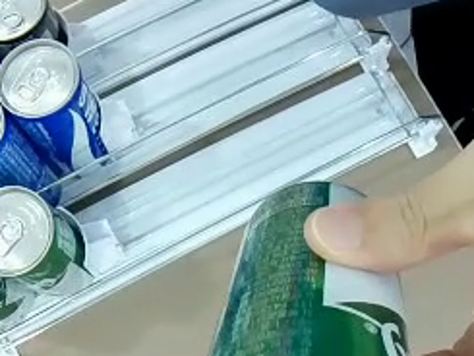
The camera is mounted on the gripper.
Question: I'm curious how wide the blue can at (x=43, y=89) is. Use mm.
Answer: 45 millimetres

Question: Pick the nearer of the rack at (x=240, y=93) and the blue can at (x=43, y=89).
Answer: the blue can

